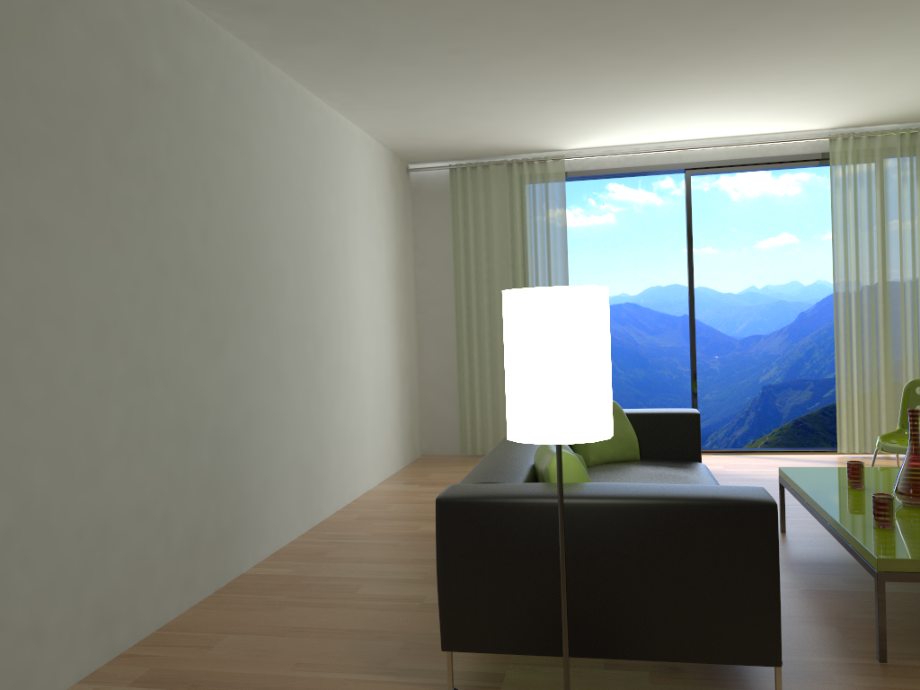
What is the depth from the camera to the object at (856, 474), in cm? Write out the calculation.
Edge pixels: (855, 460), (855, 489)
Physical span parallel to the image plane ≈ 13.5 cm
Span in pixels = 489 − 460 = 29 px
Focal length ≈ 800 px
Distance = focal length × physical span / span in pixels = 800 × 13.5 / 29 = 372.4 cm
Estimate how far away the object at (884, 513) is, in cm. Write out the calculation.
Edge pixels: (882, 492), (882, 529)
Physical span parallel to the image plane ≈ 13.8 cm
Span in pixels = 529 − 492 = 37 px
Distance = focal length × physical span / span in pixels = 800 × 13.8 / 37 = 298.4 cm
